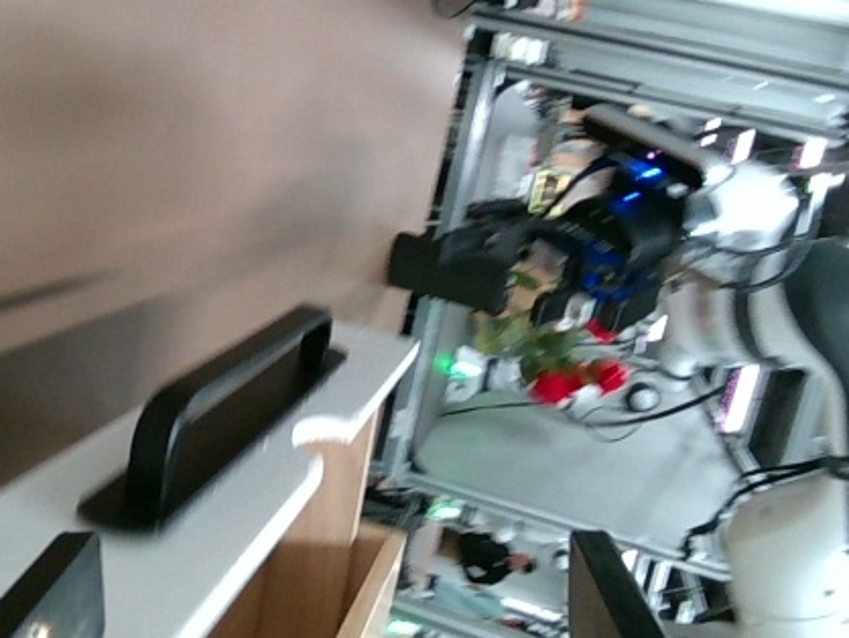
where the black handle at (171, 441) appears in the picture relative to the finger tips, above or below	above
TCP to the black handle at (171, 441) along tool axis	4.4 in
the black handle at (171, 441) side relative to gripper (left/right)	left
